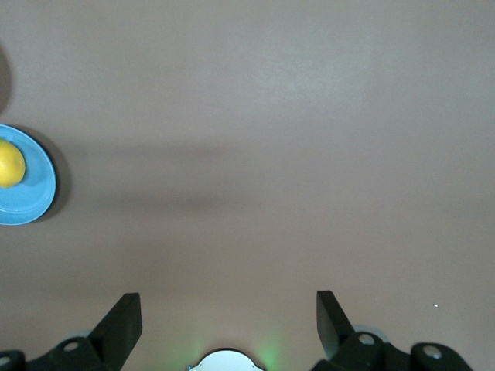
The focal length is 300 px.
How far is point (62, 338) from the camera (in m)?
0.68
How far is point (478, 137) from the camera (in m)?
0.57
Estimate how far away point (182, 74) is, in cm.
53.9
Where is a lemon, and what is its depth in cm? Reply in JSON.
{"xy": [12, 165], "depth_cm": 53.3}
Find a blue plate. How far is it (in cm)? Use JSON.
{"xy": [25, 201], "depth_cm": 58.2}
